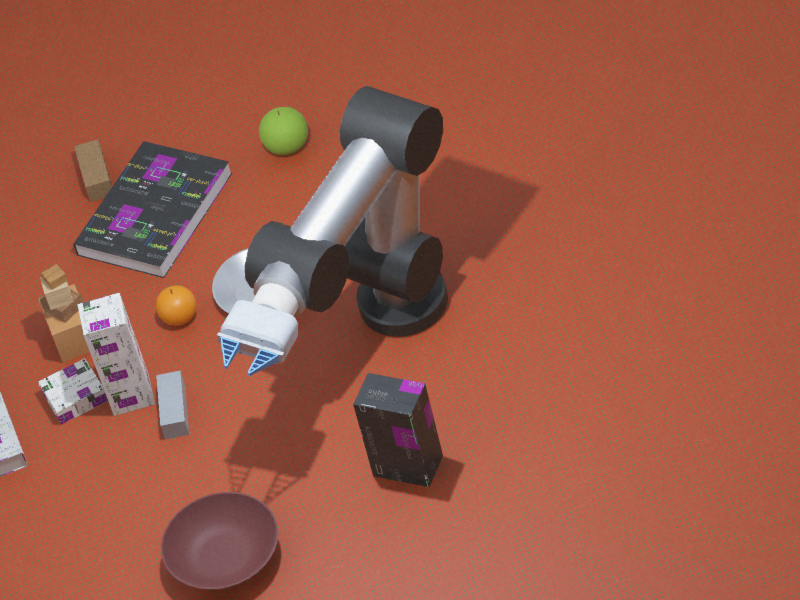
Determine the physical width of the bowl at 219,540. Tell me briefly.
Looks like 17 cm.
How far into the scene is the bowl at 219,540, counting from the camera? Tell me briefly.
Roughly 437 cm.
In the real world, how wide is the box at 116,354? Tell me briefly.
Around 7 cm across.
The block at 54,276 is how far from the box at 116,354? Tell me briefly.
Roughly 19 cm in a straight line.
